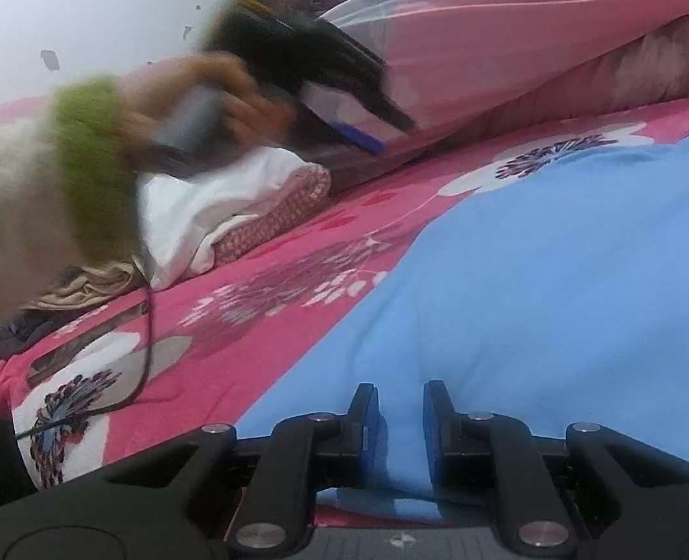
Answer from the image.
[request] Estimate the distance from the camera to the spot at (652, 184). (in centimeters) No need to be exact.
[reply] Roughly 22 centimetres.
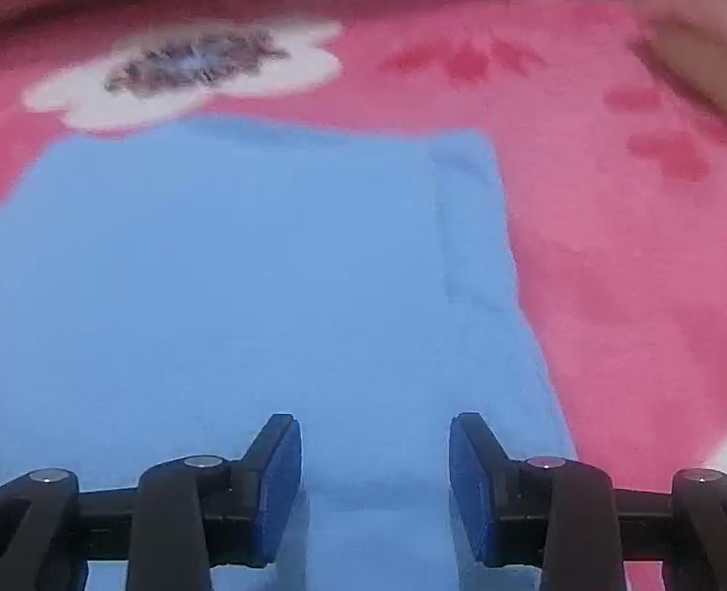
[request] Estimate the distance from the camera to the spot at (257, 393). (in centimeters) No need to be exact.
[reply] Roughly 20 centimetres.
